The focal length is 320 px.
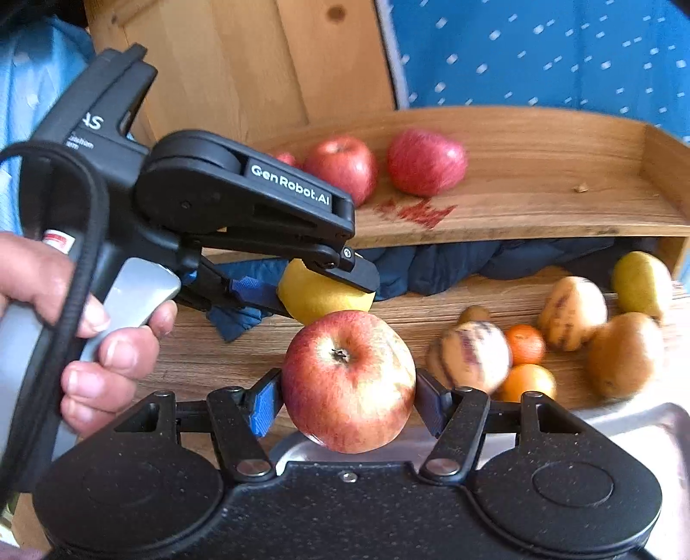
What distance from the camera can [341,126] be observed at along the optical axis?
0.928 ft

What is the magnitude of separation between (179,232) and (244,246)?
29 mm

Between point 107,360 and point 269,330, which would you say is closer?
point 107,360

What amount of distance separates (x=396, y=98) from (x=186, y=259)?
0.859 feet

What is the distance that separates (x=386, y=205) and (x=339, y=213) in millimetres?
167

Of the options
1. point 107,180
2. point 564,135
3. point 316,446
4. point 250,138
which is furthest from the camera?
point 250,138

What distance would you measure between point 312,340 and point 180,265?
0.206ft

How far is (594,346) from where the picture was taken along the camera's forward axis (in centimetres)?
16.5

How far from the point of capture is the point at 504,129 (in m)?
0.254

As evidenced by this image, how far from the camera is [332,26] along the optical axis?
0.729ft

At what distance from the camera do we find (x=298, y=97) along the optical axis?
28.1 centimetres

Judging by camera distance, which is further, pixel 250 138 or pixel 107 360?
pixel 250 138

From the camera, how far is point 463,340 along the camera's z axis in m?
0.178

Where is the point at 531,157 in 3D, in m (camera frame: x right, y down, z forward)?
(0.184, -0.141, 0.266)

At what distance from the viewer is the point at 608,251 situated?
22.4 cm

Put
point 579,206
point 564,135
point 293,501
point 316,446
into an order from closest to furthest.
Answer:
point 293,501, point 316,446, point 579,206, point 564,135

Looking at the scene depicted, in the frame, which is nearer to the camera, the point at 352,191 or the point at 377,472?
the point at 377,472

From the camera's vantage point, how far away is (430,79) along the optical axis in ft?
0.808

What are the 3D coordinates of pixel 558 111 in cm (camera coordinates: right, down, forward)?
(20.4, -18.1, 22.6)

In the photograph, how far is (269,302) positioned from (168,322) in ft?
0.306

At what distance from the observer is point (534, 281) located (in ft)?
0.854

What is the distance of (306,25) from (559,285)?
0.314 m

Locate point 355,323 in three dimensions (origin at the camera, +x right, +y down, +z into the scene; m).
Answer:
(0.003, 0.010, 0.127)
